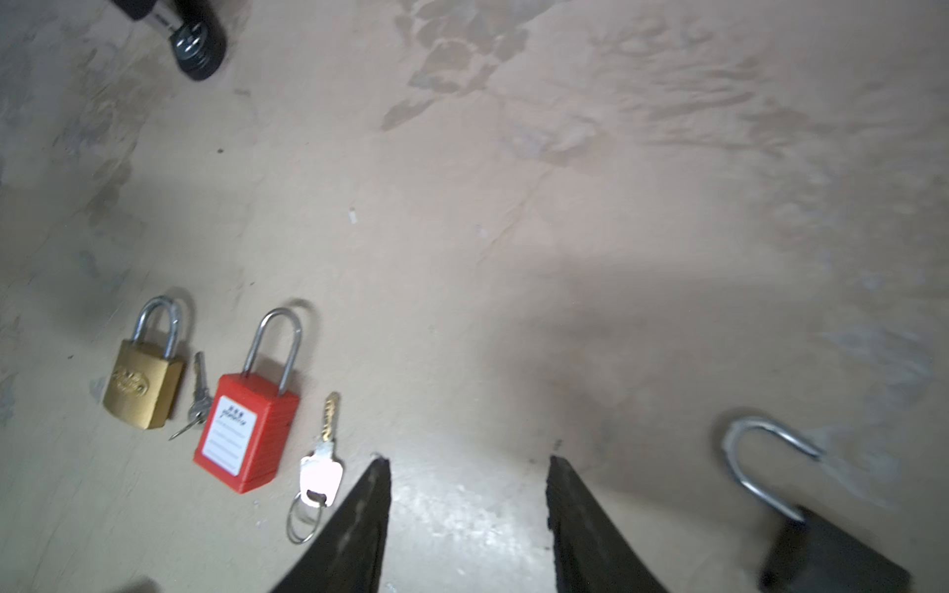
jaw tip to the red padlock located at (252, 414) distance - 133mm
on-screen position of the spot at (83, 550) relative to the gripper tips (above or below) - below
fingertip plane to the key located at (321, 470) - 57mm
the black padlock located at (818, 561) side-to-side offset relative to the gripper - 115mm right
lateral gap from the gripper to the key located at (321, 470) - 76mm left
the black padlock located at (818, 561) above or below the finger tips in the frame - below
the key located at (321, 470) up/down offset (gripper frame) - 70mm down
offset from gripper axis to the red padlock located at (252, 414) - 109mm left / 41mm down
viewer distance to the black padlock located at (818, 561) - 109mm
